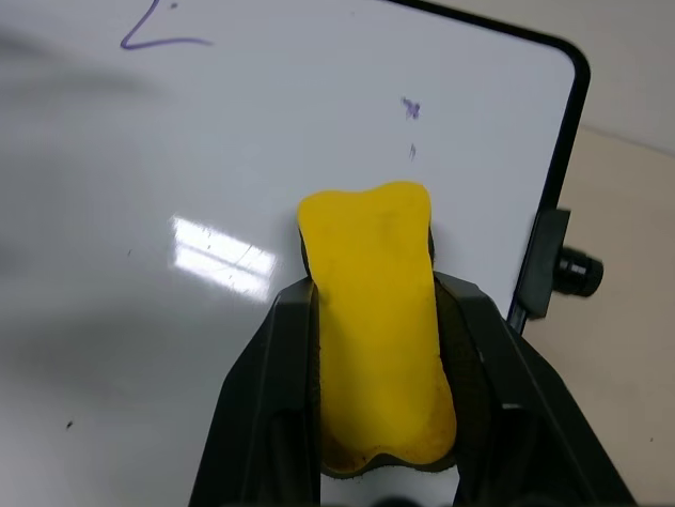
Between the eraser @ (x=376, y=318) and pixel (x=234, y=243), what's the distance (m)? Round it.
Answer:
0.06 metres
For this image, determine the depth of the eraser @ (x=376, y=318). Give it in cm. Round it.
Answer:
9 centimetres
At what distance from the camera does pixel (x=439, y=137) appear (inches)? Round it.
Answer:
6 inches
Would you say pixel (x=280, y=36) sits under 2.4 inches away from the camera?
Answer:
No
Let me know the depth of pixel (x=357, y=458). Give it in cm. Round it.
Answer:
8 centimetres
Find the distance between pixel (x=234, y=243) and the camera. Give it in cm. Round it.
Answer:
13 centimetres
